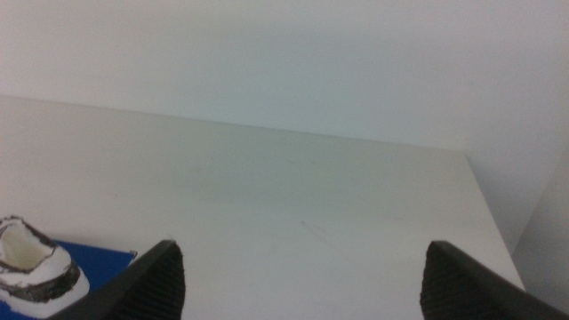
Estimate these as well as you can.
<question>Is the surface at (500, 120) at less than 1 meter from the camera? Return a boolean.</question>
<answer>true</answer>
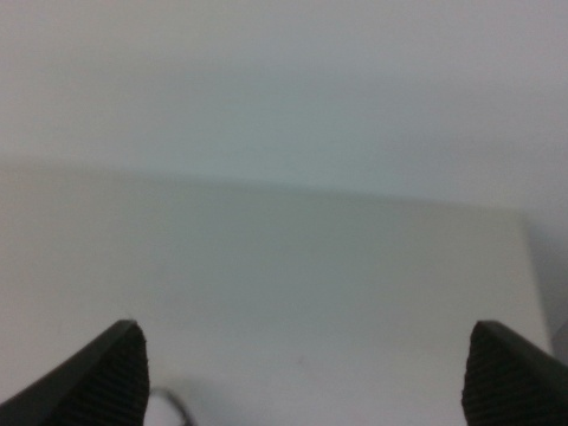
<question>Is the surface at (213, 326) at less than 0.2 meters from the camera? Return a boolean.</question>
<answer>false</answer>
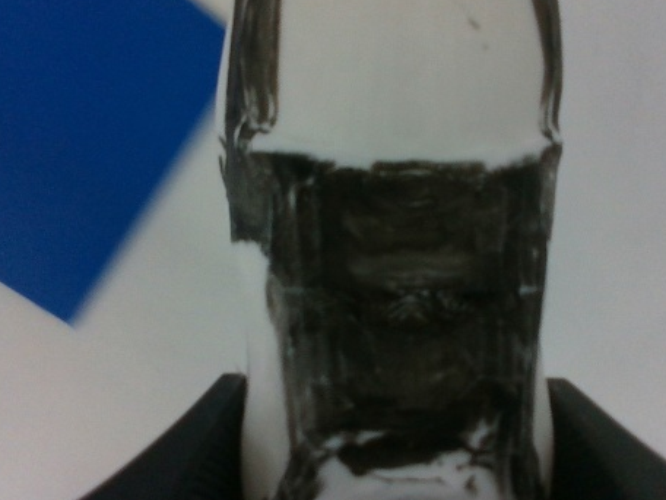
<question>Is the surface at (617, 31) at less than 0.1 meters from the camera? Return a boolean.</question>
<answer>false</answer>
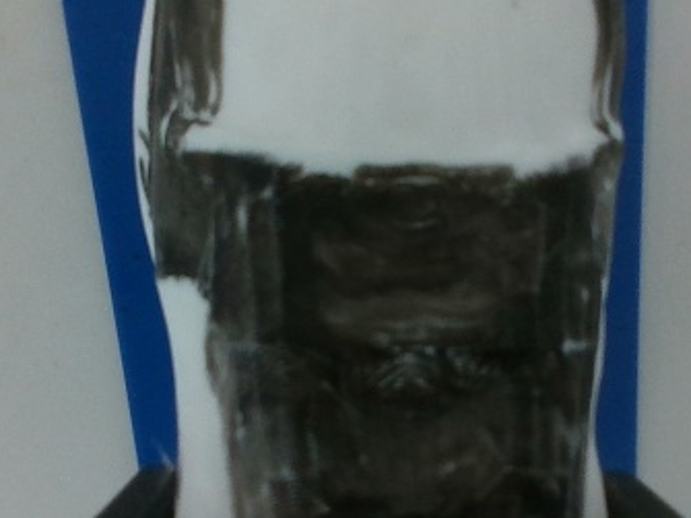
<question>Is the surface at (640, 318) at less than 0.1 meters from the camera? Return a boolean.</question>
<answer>false</answer>
